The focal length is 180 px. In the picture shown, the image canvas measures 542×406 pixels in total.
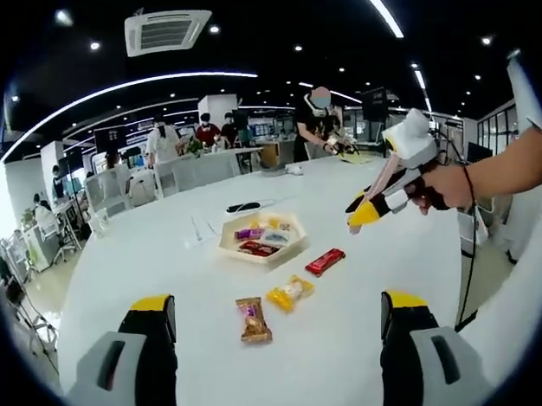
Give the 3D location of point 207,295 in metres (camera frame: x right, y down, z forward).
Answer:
(-0.118, 0.168, 0.290)

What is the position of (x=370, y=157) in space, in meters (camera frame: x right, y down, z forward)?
(1.009, -0.478, 1.637)

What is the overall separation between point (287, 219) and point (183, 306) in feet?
1.13

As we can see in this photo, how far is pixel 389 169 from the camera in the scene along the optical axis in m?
0.23

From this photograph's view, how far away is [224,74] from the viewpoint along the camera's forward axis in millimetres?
3476

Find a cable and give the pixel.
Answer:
(242, 206)

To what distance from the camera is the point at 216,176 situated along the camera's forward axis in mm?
1149

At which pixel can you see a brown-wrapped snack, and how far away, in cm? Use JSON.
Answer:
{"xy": [253, 319], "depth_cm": 21.9}

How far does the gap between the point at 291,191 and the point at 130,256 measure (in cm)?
66.1

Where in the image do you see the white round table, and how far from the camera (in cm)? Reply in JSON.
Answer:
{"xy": [149, 254], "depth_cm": 41.0}

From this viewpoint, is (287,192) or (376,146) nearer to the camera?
(287,192)

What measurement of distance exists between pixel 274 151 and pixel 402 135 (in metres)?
4.80

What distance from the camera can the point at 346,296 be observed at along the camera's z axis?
262 millimetres

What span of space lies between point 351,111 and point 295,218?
6209mm

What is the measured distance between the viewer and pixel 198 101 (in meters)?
5.36

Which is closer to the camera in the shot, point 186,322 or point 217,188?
point 186,322

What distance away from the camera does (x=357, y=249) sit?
37.6cm

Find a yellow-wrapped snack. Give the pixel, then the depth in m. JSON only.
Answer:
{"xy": [289, 292], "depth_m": 0.270}

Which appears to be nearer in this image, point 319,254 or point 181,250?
point 319,254

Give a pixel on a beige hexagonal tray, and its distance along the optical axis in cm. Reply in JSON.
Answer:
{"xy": [225, 243], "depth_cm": 41.6}

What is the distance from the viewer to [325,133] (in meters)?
1.63

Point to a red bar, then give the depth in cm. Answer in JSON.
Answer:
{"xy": [325, 261], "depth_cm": 33.9}

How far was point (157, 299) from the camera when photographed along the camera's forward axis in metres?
0.08
